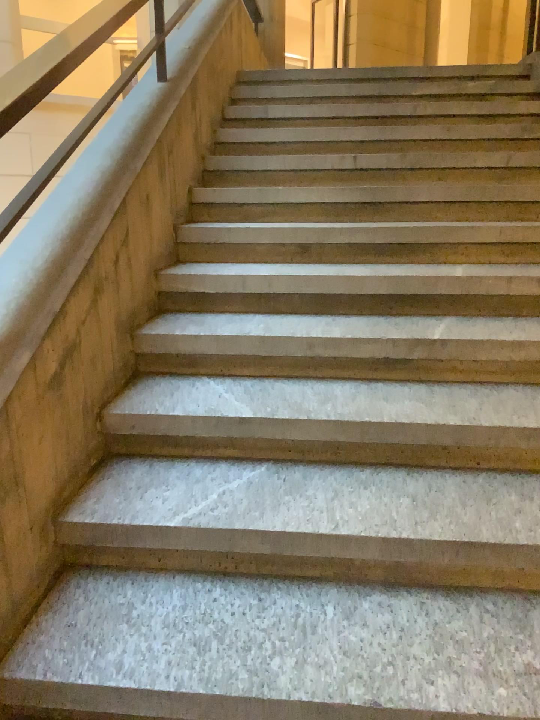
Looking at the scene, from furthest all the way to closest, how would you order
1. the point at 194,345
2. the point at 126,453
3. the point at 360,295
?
the point at 360,295, the point at 194,345, the point at 126,453

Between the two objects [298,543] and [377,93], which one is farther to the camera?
[377,93]

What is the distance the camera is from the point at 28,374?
131 centimetres

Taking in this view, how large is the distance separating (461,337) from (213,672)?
1265mm

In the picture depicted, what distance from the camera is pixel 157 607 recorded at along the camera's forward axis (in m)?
1.34

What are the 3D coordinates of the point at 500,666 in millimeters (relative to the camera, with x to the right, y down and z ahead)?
(456, 619, 1179)

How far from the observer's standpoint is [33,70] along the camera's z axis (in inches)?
60.7

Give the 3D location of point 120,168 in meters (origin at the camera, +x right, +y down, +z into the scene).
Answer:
(-0.51, -0.63, 2.06)

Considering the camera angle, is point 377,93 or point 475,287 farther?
point 377,93

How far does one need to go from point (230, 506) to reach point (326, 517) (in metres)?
0.24

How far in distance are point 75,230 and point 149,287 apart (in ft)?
1.63

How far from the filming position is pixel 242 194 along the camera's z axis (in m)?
2.88

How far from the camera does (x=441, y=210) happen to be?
8.77 ft

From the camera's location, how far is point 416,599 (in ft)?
4.50

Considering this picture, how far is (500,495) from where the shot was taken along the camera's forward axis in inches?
59.5

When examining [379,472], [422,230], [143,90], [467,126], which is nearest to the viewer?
[379,472]

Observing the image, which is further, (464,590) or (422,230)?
(422,230)

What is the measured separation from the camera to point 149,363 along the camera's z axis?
2039 millimetres

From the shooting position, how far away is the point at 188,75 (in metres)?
2.85

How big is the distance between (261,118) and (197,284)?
5.83 feet

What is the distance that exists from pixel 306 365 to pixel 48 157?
3.29ft

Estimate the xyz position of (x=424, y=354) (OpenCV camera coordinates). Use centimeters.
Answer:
(50, 1, 193)

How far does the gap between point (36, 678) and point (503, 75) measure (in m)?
4.29
